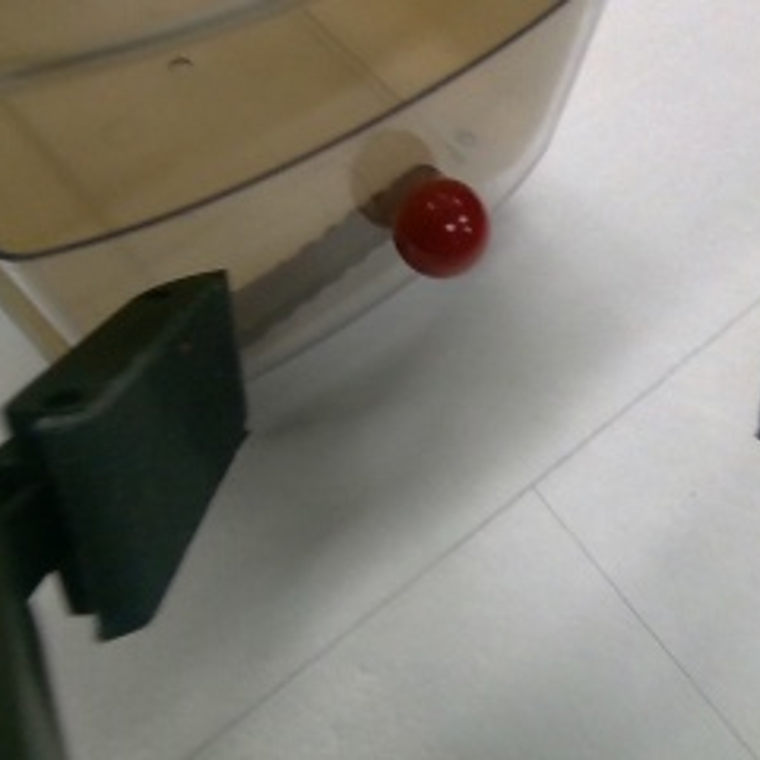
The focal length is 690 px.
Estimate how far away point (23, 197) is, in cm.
15.1
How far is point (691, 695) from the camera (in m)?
0.149
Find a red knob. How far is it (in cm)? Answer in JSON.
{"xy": [441, 213], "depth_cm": 11.6}
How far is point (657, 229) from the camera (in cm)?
19.6
